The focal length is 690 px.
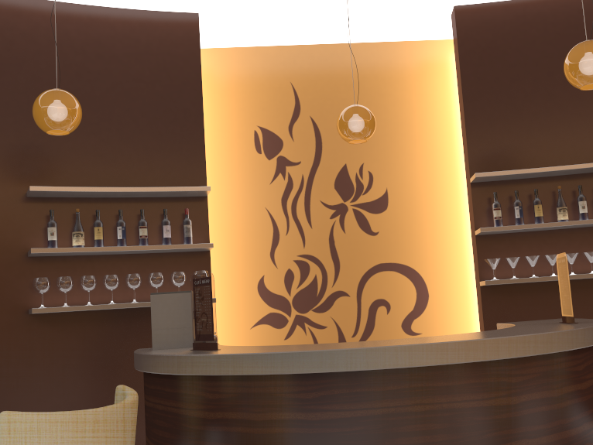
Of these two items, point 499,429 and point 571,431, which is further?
point 571,431

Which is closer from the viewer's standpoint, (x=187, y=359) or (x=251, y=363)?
(x=251, y=363)

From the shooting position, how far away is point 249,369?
125 inches

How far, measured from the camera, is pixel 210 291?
12.1 feet

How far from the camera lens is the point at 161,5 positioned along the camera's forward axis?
5.79m

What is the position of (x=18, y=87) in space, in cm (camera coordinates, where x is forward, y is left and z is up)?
(523, 209, 101)

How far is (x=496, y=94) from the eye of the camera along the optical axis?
19.0ft

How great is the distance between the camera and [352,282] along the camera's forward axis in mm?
6346

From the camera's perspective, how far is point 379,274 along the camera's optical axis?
636 centimetres

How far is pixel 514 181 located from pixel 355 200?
1.47 m

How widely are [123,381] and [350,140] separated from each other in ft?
8.19

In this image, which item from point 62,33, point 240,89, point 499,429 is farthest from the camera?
point 240,89

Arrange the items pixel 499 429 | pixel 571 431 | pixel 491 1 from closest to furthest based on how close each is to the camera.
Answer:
1. pixel 499 429
2. pixel 571 431
3. pixel 491 1

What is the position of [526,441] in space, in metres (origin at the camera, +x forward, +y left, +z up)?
(3.14, -1.07, -1.01)

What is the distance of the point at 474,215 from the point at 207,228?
222 cm

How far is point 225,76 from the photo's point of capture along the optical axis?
6.54m

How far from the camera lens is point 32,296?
5068 mm

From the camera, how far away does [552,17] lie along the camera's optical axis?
580cm

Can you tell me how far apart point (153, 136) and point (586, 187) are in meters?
3.56

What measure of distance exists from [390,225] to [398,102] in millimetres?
1197

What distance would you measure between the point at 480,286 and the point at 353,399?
9.45 ft

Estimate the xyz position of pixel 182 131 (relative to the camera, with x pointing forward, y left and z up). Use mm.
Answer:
(5625, 929, 744)

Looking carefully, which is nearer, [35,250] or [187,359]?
[187,359]
